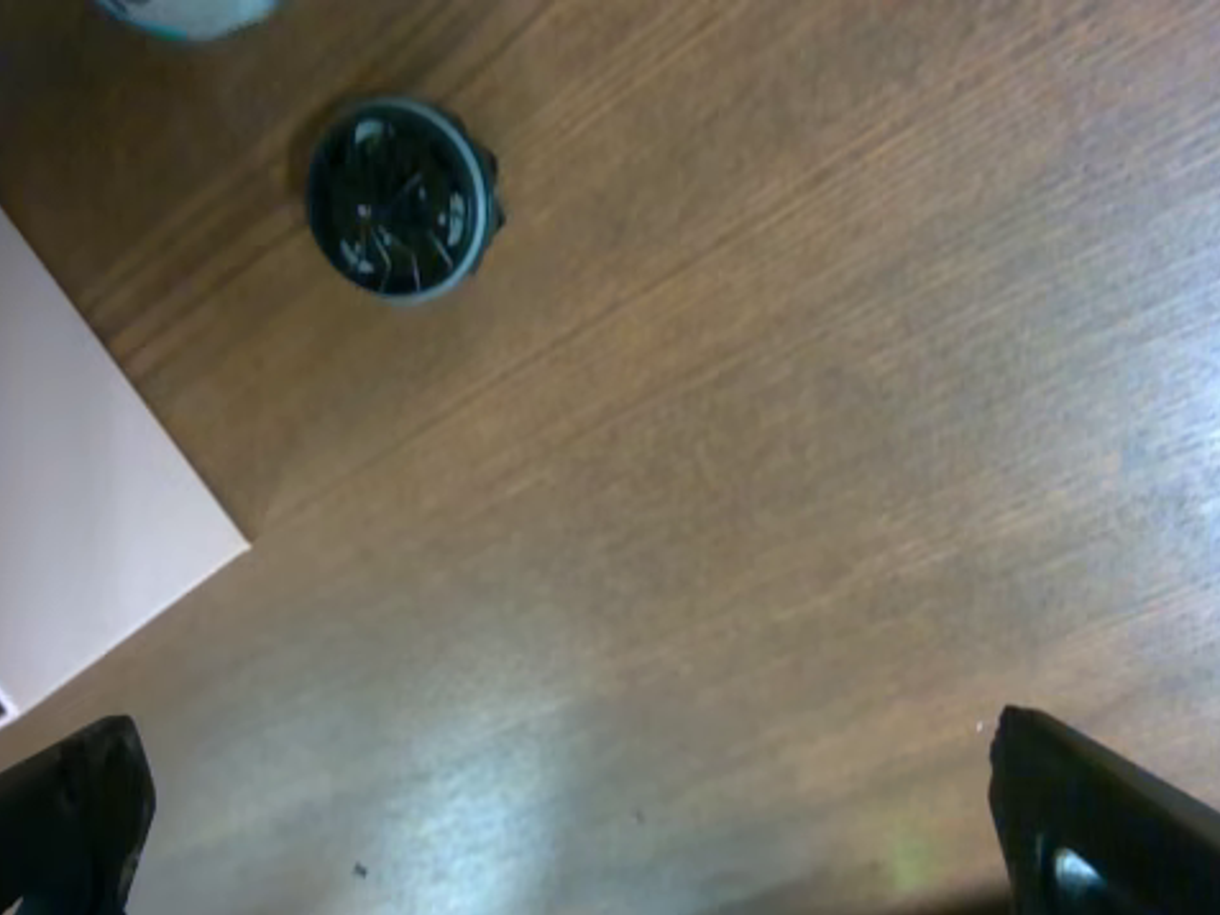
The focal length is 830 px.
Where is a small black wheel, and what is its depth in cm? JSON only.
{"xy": [405, 177], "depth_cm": 21.9}
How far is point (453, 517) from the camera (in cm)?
27.9
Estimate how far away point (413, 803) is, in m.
0.332
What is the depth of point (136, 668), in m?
0.349
